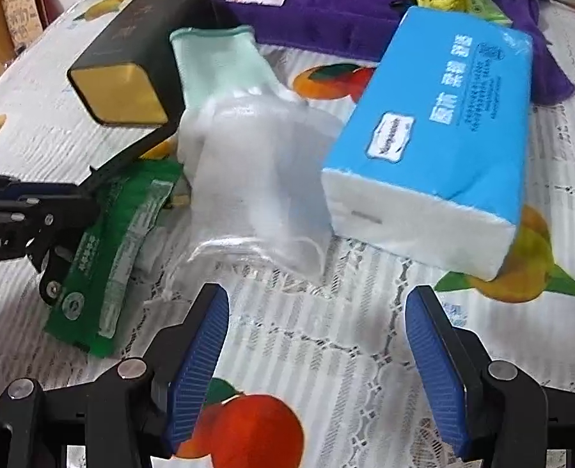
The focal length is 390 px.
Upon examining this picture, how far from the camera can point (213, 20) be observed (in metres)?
0.297

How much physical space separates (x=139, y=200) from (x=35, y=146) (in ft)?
0.567

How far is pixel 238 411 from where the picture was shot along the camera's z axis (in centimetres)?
17.0

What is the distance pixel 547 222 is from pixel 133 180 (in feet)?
0.813

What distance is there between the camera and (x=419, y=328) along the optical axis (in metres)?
0.107

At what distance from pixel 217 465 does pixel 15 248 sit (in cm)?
13.1

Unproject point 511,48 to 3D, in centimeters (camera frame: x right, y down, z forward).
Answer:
(12.9, -10.5, 18.3)

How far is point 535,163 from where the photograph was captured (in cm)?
21.0

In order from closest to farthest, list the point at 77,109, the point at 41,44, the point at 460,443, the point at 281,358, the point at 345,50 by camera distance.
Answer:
the point at 460,443 < the point at 281,358 < the point at 345,50 < the point at 77,109 < the point at 41,44

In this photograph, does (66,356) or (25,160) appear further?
(25,160)

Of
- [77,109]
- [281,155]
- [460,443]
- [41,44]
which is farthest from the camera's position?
[41,44]

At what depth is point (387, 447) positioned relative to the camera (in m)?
0.151

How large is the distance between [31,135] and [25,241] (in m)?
0.229

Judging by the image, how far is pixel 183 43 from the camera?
0.777ft

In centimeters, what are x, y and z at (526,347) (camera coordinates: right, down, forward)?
(11.2, 5.8, 15.9)

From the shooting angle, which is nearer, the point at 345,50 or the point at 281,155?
the point at 281,155

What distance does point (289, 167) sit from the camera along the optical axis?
208mm

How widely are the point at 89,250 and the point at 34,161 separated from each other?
5.84 inches

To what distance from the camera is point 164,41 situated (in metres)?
0.244

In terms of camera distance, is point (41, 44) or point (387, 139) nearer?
point (387, 139)

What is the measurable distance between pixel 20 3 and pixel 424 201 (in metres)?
1.000

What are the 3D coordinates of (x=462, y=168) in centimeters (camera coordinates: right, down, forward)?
(7.2, -2.6, 15.0)

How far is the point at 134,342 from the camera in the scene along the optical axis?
0.638ft
